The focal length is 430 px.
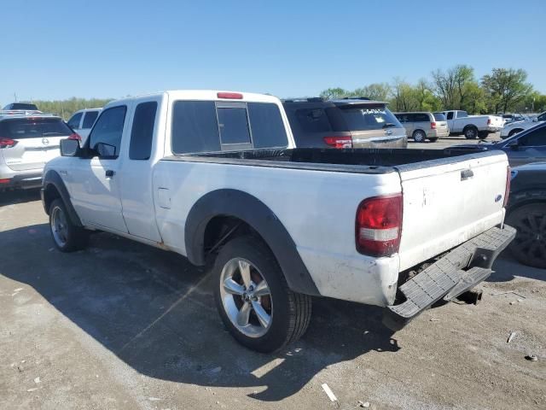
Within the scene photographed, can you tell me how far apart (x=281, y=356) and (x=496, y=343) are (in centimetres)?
162

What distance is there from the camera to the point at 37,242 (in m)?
6.35

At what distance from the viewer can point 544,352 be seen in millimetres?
3074

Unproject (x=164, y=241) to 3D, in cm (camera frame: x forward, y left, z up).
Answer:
(390, 100, -33)

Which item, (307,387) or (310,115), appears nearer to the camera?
(307,387)

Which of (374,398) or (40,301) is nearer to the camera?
(374,398)

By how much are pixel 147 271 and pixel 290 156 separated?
2126 mm

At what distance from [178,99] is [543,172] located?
3834mm

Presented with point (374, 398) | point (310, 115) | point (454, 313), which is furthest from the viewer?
point (310, 115)

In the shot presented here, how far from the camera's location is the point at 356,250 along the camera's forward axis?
2.40 metres

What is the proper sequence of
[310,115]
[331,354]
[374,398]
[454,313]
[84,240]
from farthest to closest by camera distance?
[310,115]
[84,240]
[454,313]
[331,354]
[374,398]

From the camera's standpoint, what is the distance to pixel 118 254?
5.57m

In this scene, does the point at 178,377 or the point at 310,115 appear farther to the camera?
the point at 310,115

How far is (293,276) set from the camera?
2703 millimetres

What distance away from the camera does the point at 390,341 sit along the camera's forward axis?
3.31 m

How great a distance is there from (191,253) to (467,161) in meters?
2.21

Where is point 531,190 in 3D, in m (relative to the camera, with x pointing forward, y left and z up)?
(4.55, -2.76, 0.15)

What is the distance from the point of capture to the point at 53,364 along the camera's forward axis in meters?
3.14

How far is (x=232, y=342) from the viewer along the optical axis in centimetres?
334

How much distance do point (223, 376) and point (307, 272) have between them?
0.98m

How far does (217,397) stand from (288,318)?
0.67m

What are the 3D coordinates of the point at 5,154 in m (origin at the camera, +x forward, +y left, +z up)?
(8.85, 5.56, 1.06)

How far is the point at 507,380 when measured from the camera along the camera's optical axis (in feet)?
9.09
